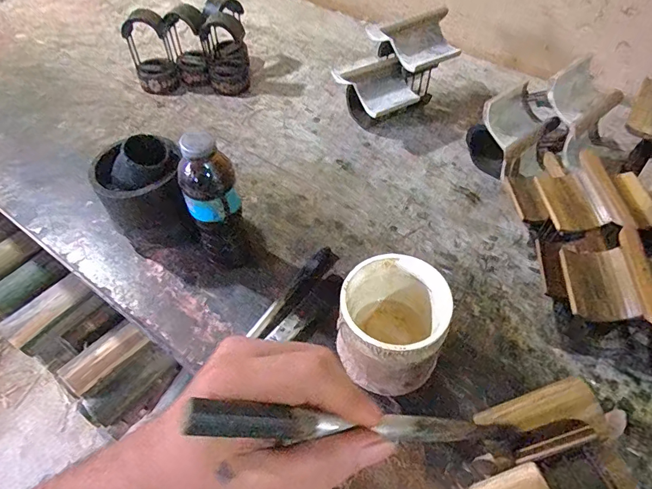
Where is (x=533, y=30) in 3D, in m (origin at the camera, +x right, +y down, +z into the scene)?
(0.351, -0.361, 0.708)

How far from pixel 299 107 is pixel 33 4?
0.656 meters

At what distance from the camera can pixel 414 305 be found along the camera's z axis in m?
0.442

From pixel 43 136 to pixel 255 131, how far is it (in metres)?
0.342

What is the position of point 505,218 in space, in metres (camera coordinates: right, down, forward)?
(0.242, -0.035, 0.567)

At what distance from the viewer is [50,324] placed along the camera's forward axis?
74.8 cm

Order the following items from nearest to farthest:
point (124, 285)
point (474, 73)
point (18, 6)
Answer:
1. point (124, 285)
2. point (474, 73)
3. point (18, 6)

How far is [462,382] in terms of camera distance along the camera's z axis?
0.435 meters

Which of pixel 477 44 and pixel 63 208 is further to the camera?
pixel 477 44

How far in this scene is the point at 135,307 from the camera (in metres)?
0.488

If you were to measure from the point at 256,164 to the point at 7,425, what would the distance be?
86.5 cm

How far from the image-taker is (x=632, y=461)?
39.2 centimetres

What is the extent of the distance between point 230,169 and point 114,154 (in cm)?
16.3

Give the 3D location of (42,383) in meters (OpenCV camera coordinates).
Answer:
(-0.648, 0.319, 0.958)

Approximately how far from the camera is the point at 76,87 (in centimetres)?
75.9

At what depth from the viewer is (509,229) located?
0.556 m

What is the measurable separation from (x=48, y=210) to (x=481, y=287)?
23.17 inches

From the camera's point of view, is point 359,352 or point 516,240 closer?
point 359,352

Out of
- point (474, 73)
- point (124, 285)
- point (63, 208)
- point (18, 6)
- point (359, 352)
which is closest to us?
point (359, 352)

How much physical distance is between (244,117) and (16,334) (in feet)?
1.794

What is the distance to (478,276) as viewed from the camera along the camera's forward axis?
1.698ft

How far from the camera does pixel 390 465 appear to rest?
0.392 metres

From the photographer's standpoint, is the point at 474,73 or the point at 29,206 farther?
the point at 474,73
